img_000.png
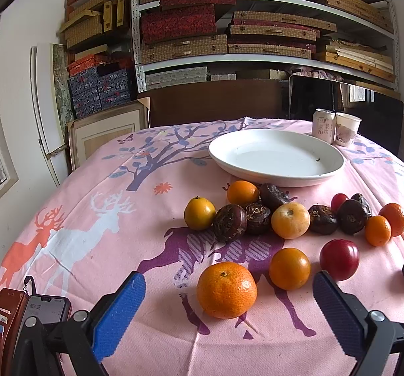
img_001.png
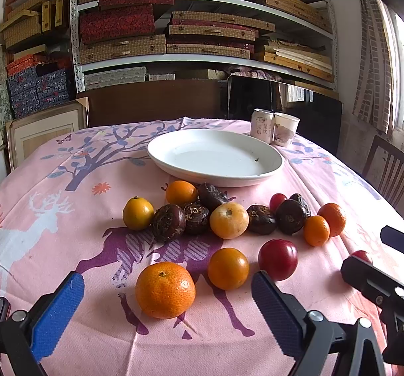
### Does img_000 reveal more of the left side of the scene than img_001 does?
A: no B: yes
B: yes

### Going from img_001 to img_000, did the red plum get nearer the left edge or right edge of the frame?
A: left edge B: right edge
B: right edge

